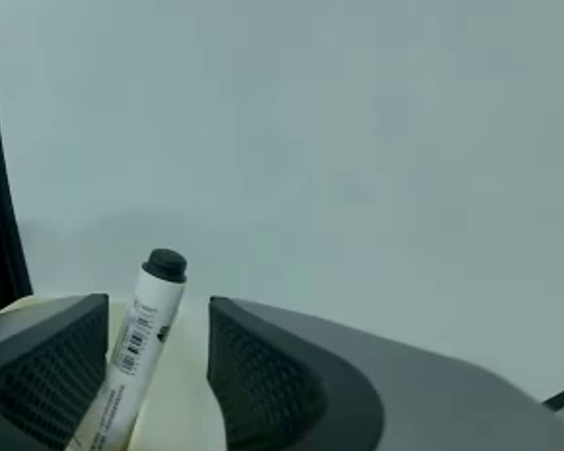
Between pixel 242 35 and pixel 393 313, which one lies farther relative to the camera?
pixel 393 313

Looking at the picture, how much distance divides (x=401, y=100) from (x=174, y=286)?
127 mm

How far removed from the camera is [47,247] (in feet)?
0.474

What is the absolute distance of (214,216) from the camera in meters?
0.145

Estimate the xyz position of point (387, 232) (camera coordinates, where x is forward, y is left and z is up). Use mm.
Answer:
(151, -51, -4)

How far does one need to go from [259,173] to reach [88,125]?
3.84 inches

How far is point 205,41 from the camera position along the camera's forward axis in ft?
0.402

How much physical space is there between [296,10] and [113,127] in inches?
4.37

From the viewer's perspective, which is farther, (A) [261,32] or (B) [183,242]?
(B) [183,242]

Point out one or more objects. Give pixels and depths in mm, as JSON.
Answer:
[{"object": "white marker", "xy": [129, 364], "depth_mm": 91}]

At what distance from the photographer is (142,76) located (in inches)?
4.89

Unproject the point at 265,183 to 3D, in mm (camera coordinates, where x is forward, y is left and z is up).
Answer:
(142, 7, 20)

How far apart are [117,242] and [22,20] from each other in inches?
6.32

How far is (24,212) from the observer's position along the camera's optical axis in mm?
138

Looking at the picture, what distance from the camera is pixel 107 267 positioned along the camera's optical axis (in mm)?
149

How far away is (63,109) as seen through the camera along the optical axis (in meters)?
0.124

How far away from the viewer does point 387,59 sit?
0.131 metres
